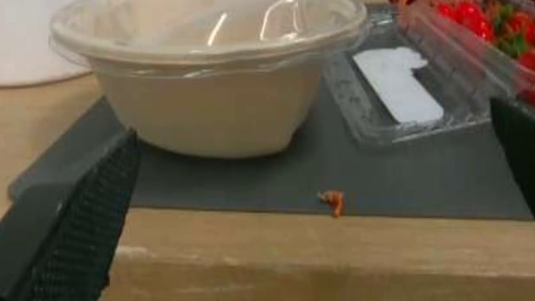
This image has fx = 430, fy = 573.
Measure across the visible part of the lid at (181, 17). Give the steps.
Actual size ≈ 18.6 cm
Edge pixels: (51, 29), (358, 1)
Apparent size = sqrt((358 - 51)^2 + (29 - 1)^2) = 308 px
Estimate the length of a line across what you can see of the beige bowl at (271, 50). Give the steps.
Actual size ≈ 15.1 cm
Edge pixels: (106, 95), (364, 26)
Apparent size = sqrt((364 - 106)^2 + (95 - 26)^2) = 267 px
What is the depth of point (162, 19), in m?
0.319
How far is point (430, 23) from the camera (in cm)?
38.0
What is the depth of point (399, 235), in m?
0.198
